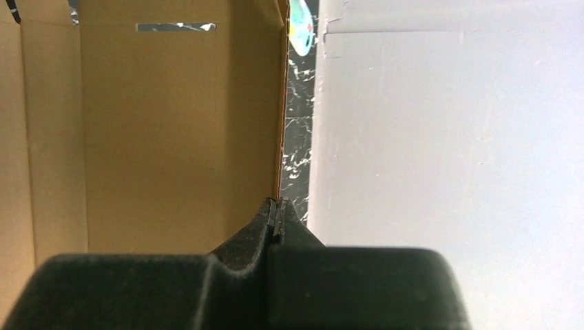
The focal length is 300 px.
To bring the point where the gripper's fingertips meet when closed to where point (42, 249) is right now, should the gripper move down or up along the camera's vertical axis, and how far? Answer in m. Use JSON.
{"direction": "down", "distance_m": 0.033}

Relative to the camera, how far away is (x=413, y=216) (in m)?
0.548

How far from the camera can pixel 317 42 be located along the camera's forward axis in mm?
543

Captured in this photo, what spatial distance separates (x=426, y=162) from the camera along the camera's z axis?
0.523 m

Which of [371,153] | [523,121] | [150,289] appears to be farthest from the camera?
[371,153]

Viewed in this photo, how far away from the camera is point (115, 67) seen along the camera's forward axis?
0.598ft

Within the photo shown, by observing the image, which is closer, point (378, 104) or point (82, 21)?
point (82, 21)

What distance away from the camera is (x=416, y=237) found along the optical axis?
552 mm

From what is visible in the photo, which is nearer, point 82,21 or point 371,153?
point 82,21

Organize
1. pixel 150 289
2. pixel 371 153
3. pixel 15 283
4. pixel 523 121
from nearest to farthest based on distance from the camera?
pixel 150 289 < pixel 15 283 < pixel 523 121 < pixel 371 153

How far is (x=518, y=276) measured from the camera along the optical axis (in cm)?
49.2

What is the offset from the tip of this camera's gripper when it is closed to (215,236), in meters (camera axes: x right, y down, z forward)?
(-0.039, 0.024, 0.033)

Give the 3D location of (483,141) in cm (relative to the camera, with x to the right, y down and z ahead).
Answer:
(30.9, -4.4, 48.1)

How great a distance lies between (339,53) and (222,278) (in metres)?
0.572

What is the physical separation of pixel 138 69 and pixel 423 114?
1.516ft

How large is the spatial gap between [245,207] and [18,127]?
0.133 metres

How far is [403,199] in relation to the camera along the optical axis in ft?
1.808

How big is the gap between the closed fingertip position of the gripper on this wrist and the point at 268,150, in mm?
32

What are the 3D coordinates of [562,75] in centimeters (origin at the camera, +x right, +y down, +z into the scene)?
(38.9, -13.3, 42.5)

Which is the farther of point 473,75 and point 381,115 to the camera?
point 381,115

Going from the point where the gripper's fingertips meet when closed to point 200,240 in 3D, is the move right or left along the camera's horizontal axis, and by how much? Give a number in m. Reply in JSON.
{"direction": "left", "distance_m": 0.050}

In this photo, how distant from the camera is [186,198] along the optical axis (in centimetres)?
18.4

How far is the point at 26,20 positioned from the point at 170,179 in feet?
0.399

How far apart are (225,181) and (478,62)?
1.554ft

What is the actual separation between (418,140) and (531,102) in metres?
0.167

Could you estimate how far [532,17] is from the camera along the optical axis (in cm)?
42.8

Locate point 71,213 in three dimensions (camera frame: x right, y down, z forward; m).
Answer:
(-0.140, 0.029, 0.188)
